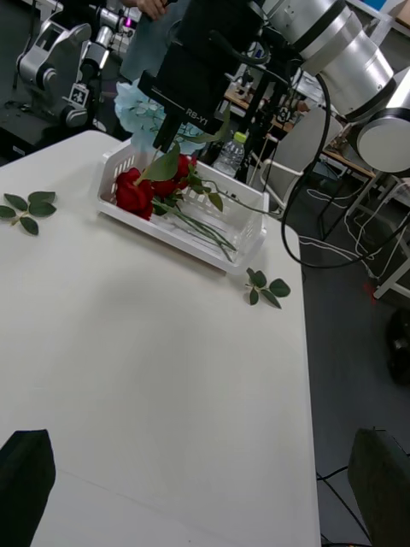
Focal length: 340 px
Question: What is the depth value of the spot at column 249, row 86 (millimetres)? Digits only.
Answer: 2762

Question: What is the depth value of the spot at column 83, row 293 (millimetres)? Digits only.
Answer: 539

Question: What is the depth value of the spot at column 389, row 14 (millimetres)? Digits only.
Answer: 4006

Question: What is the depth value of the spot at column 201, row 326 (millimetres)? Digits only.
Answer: 592

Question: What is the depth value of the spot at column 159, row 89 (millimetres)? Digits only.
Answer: 414

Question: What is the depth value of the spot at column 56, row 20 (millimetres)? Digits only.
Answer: 1783

